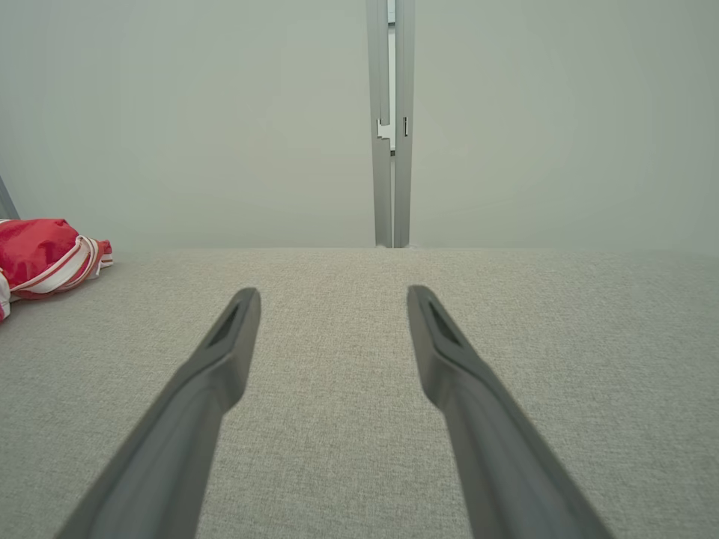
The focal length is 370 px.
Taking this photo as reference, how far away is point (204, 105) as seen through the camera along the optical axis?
720mm

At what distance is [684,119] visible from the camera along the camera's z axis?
0.646 metres

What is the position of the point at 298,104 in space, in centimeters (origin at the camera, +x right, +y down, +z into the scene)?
(-11.8, -32.1, 70.8)

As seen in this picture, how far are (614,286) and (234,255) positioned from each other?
1.460 ft

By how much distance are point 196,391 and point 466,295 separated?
340 millimetres

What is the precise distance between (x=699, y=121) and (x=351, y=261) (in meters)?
0.641

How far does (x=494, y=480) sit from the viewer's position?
0.063 metres

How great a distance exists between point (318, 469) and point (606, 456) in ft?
0.558

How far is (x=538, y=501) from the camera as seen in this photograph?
0.058 m

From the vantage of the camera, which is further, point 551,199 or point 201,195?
point 201,195

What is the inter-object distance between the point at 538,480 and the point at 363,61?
2.401 ft

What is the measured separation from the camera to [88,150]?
78.2cm

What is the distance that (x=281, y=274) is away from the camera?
0.442 meters

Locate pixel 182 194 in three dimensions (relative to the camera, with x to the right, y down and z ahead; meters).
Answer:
(-0.407, -0.174, 0.814)

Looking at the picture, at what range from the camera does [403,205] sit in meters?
0.793

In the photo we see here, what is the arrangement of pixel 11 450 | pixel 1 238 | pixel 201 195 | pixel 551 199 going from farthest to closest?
pixel 201 195
pixel 551 199
pixel 1 238
pixel 11 450

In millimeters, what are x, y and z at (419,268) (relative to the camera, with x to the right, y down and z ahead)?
(69, -1, 441)

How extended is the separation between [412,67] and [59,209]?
35.75 inches

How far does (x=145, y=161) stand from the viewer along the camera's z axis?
2.574 feet

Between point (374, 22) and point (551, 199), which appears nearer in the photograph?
point (374, 22)

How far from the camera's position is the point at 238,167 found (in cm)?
77.4

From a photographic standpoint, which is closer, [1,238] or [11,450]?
[11,450]

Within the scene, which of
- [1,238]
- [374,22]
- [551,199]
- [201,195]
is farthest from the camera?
[201,195]
